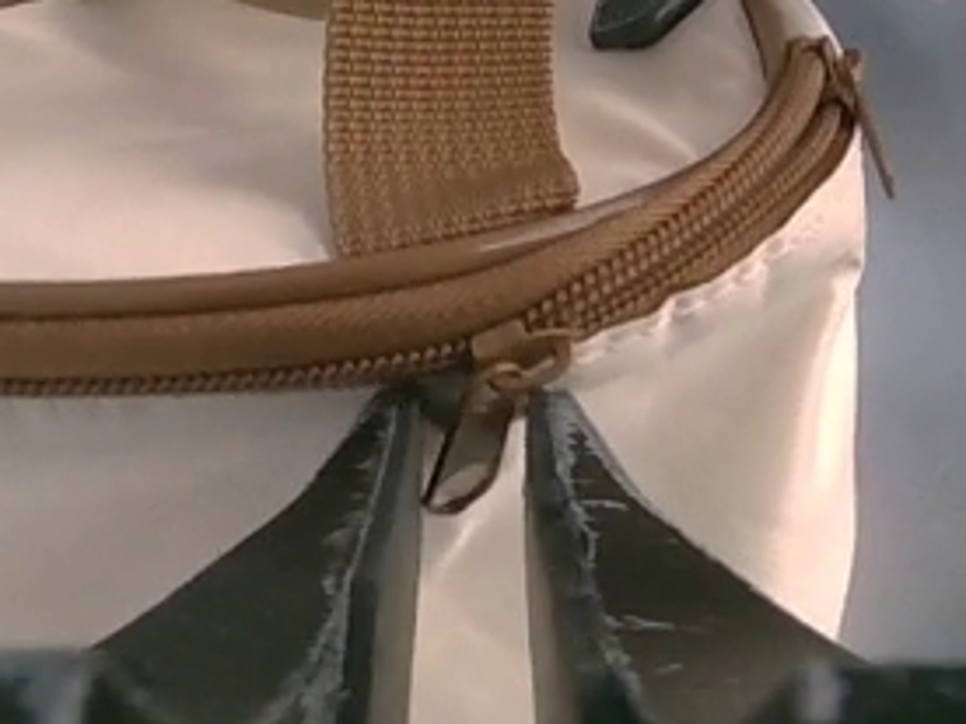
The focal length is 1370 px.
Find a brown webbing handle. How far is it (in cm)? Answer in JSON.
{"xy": [446, 148], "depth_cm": 16.0}
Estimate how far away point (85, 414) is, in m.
0.16
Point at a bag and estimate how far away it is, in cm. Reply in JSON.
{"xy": [110, 341], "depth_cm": 14.5}
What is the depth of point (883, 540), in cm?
59.7
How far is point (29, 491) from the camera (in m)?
0.16
